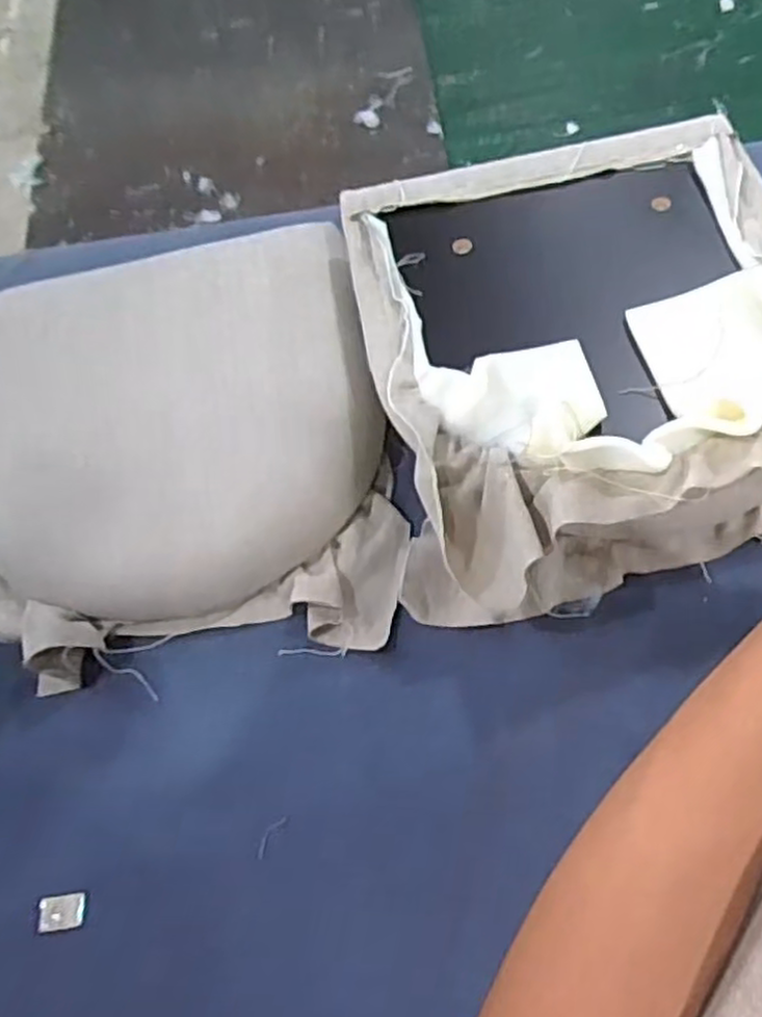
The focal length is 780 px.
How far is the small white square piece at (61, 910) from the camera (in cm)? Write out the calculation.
Endpoints: (37, 913), (85, 913)
True size: about 4.2 cm
Size in pixels = 85 - 37 = 48 px
Depth = focal length * true size / size in pixels = 780 * 4.2 / 48 = 68.2 cm
